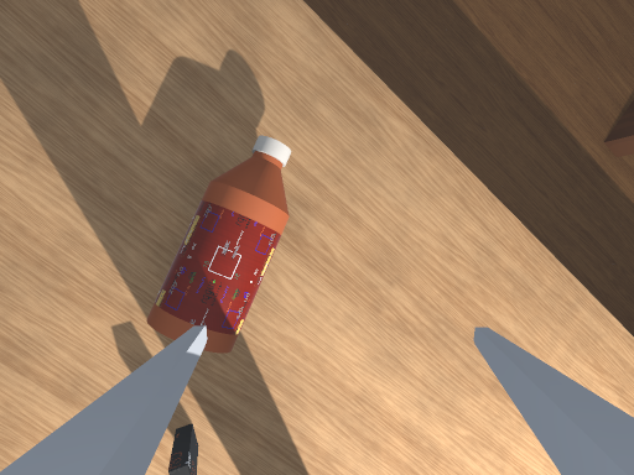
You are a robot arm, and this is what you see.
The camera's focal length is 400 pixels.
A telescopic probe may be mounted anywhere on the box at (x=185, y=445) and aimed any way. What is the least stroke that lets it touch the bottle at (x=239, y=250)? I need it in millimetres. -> 79 millimetres.
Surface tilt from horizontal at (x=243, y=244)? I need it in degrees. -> 12°.
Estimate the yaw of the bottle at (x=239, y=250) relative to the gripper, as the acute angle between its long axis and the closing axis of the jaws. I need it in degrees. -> 67°.
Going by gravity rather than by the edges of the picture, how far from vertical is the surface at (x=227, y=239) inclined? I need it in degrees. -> 81°.
